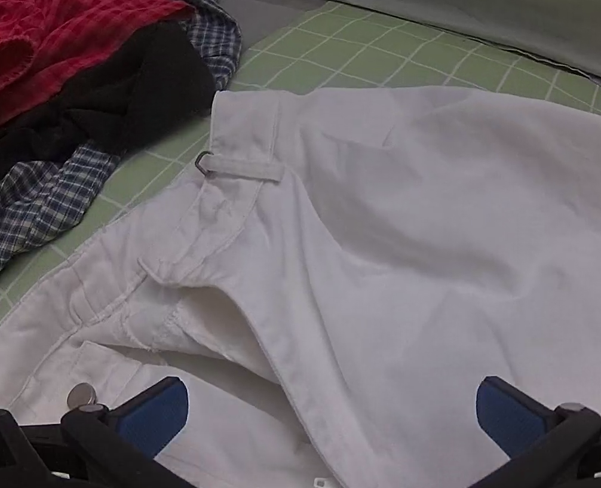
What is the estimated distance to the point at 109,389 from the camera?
0.639 ft

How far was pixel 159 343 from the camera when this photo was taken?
0.20 meters

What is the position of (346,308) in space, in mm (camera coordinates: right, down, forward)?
(20, 28, 196)

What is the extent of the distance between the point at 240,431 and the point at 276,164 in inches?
5.33

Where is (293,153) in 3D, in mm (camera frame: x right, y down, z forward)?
(-4, -49, 243)

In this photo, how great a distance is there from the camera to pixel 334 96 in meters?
0.26

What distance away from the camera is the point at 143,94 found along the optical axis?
0.971 ft

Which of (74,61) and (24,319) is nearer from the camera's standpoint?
(24,319)

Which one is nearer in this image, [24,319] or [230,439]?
[230,439]

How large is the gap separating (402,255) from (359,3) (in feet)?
1.06

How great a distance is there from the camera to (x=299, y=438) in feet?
0.55

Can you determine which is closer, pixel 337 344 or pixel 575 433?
pixel 575 433

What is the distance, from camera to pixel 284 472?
160 mm

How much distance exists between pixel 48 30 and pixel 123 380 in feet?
0.98

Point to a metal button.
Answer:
(83, 395)

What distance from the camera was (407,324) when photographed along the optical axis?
0.626 feet

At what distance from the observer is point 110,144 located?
29.8cm

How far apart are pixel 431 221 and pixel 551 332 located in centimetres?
7.9
